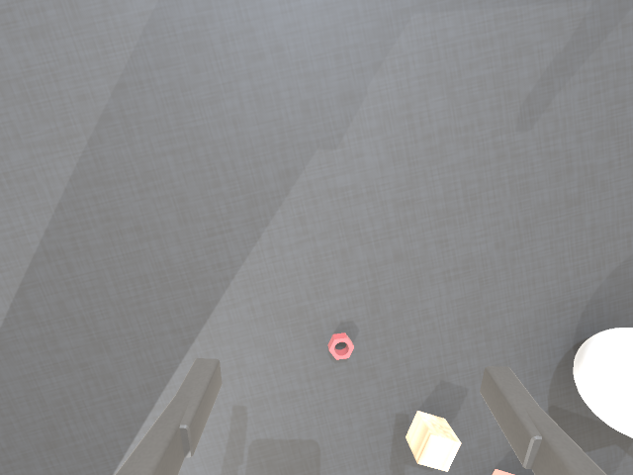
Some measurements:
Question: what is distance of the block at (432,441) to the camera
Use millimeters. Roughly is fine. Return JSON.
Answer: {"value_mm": 188}

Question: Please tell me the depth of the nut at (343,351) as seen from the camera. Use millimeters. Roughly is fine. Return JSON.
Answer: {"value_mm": 192}

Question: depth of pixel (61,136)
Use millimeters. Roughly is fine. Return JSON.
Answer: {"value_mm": 164}

